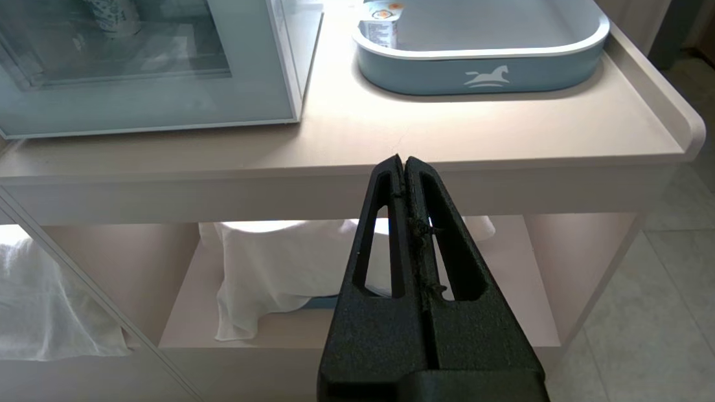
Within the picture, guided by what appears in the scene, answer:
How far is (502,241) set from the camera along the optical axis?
0.996 metres

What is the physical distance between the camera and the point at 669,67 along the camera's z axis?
6.635 feet

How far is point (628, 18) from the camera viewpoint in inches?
40.79

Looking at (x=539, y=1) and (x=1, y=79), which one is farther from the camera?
(x=539, y=1)

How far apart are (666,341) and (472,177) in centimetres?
115.1

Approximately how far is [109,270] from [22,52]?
42.2 cm

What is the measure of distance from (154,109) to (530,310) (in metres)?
0.801

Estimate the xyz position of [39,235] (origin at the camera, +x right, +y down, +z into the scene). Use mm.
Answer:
(-471, 52, 631)

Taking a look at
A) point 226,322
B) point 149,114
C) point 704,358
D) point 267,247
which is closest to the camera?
point 149,114

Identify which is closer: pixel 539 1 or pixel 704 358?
pixel 539 1

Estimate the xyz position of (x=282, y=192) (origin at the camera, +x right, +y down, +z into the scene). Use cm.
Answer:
(-9.3, -1.1, 51.9)

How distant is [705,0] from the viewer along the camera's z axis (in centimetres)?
198.6

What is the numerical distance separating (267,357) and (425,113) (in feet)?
2.147

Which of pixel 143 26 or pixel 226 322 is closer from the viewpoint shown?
pixel 143 26

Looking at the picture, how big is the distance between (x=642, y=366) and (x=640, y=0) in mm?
991

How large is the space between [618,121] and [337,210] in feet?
1.189

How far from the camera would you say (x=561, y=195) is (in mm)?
509

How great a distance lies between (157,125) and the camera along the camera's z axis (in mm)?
534

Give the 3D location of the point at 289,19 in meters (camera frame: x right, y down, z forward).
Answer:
(-0.080, -0.213, 0.490)

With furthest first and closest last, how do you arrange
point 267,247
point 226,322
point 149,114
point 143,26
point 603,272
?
point 226,322 > point 267,247 > point 603,272 > point 149,114 > point 143,26

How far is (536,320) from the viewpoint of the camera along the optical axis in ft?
2.865

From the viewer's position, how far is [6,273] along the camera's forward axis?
88.3cm

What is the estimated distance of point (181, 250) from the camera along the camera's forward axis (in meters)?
0.999
